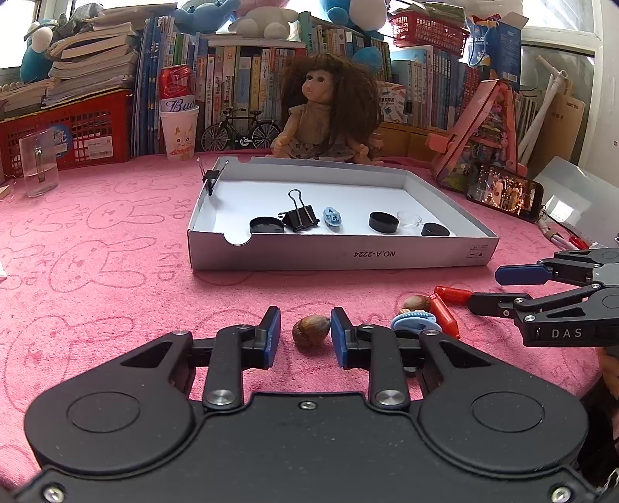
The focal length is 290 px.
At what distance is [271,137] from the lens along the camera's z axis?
57.5cm

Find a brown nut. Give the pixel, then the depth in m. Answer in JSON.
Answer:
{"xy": [312, 333], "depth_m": 0.161}

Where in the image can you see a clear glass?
[39,163]

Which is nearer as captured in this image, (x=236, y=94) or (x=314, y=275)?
(x=314, y=275)

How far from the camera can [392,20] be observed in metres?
0.60

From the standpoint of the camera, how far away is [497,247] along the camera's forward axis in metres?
0.32

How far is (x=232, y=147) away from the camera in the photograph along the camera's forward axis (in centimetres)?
55.9

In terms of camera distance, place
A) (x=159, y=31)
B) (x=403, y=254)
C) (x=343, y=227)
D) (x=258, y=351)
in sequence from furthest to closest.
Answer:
(x=159, y=31), (x=343, y=227), (x=403, y=254), (x=258, y=351)

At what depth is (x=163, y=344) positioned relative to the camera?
0.09 meters

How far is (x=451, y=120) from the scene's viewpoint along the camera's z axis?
683 millimetres

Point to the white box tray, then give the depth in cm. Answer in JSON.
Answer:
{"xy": [341, 255], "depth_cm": 22.8}

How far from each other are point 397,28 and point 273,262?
2.482 feet

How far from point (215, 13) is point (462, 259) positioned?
2.112 feet

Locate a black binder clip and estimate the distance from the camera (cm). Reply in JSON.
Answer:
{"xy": [298, 217], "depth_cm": 28.6}

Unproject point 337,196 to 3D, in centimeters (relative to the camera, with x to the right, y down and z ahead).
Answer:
(4.1, -6.5, 38.7)

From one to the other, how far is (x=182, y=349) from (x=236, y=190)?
305 millimetres

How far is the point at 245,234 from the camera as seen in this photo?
0.27 meters

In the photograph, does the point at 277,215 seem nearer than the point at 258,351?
No

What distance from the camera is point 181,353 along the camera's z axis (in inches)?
3.17

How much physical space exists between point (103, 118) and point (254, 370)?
566 millimetres

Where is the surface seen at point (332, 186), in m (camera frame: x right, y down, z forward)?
(0.037, -0.085, 0.418)

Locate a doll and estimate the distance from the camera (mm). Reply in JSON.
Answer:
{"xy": [325, 112], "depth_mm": 496}
